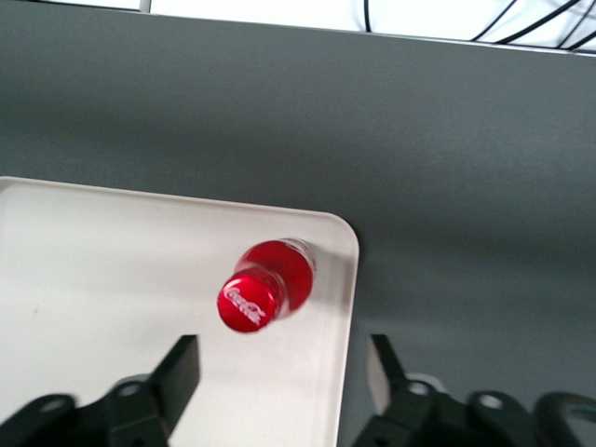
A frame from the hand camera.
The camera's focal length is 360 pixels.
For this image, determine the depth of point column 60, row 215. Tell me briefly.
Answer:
The camera sees point column 60, row 215 at a depth of 35.0 centimetres.
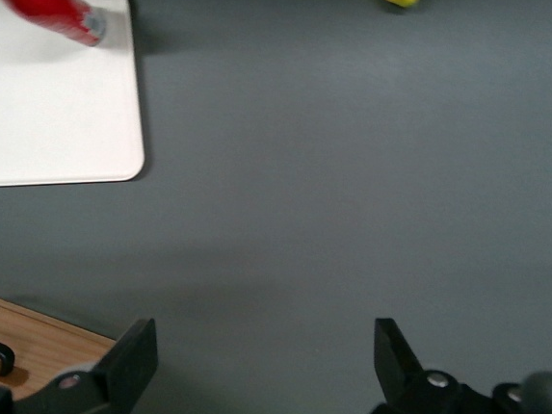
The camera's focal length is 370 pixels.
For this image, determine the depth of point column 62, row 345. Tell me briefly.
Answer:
The camera sees point column 62, row 345 at a depth of 54.9 centimetres.
